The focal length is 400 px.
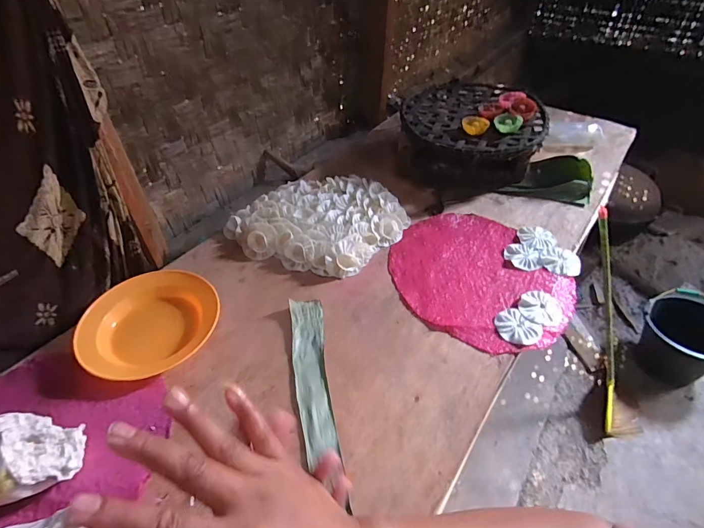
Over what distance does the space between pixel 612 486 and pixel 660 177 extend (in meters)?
1.69

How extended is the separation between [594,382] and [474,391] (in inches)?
52.28

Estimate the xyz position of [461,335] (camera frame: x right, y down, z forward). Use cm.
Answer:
(18.9, 12.4, 67.7)

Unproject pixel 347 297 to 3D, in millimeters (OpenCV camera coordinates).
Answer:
(-8, 64, 742)

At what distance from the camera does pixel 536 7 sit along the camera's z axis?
2152 millimetres

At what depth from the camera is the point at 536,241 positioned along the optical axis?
32.89 inches

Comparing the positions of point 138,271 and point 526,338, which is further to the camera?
point 138,271

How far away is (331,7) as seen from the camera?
109.9 cm

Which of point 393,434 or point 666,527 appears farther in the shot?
point 666,527

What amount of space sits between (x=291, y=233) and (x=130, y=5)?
0.50m

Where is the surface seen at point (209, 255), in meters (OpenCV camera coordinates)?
(-0.298, -0.018, 0.837)

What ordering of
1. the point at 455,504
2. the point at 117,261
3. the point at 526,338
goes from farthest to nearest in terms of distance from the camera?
the point at 455,504, the point at 117,261, the point at 526,338

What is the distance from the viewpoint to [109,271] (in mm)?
731

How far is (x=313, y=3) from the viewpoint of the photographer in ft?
3.44

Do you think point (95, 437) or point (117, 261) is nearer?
point (95, 437)

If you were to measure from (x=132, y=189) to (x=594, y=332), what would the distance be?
1.89m

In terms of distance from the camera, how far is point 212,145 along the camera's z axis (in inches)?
39.58

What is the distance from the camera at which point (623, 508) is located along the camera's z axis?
1.30 metres

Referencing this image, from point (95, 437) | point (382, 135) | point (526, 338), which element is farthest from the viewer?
point (382, 135)

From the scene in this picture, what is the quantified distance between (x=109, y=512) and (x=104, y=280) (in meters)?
0.65

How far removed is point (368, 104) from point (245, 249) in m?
0.74

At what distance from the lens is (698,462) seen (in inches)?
53.58

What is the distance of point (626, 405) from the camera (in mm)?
1533
